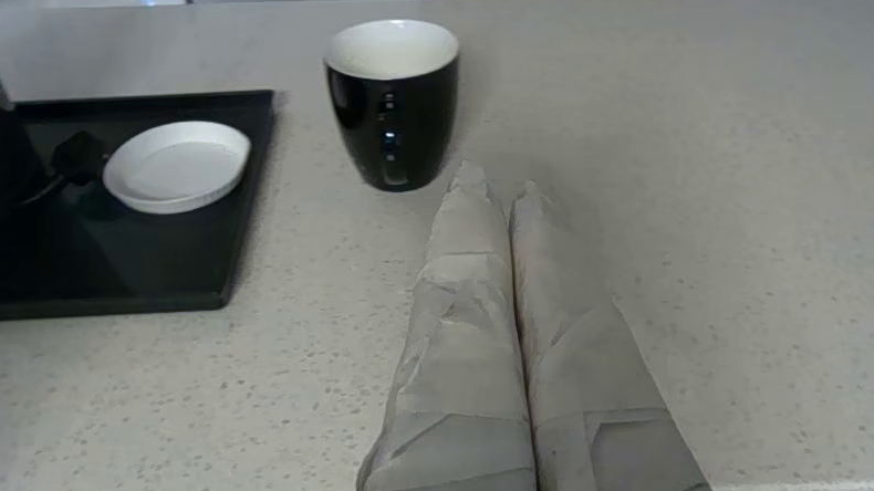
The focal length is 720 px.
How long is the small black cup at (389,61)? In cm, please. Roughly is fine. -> 12
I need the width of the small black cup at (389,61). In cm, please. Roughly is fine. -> 8
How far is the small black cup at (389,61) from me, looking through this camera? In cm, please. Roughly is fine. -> 50
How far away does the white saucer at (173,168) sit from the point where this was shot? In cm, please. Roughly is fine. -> 52
